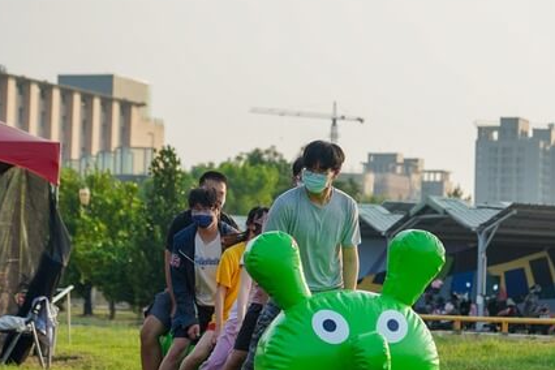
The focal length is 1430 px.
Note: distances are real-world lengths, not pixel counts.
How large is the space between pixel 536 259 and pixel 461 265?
2.18 m

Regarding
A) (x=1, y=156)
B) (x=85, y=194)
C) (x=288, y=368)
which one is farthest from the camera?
(x=85, y=194)

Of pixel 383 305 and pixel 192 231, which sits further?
pixel 192 231

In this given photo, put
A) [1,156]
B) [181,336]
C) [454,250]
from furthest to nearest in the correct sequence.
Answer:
[454,250] → [1,156] → [181,336]

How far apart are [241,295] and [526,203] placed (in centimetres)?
2513

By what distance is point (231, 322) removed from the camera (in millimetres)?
9675

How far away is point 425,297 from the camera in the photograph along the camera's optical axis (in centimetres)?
3922

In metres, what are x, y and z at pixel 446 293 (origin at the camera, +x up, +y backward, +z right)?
(-3.11, -40.67, 4.82)

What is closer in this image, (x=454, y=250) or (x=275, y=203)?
(x=275, y=203)

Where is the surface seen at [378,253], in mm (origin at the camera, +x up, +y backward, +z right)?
(-1984, -41357, 2928)

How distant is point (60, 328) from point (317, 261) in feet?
65.8

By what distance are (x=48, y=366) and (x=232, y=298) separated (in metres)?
6.46

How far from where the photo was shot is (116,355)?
62.0ft

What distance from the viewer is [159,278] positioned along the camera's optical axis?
44.2 m

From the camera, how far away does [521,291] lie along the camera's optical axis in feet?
131

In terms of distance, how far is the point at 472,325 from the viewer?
1380 inches

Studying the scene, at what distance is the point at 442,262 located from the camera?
8.79 metres

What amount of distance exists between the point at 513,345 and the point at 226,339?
13.4 metres

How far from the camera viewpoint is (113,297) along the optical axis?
48032mm

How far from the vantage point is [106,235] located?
5455 centimetres

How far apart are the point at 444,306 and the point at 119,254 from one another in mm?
14698

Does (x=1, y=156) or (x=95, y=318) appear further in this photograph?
(x=95, y=318)

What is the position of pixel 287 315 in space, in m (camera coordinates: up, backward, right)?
(-0.76, -8.32, 0.06)
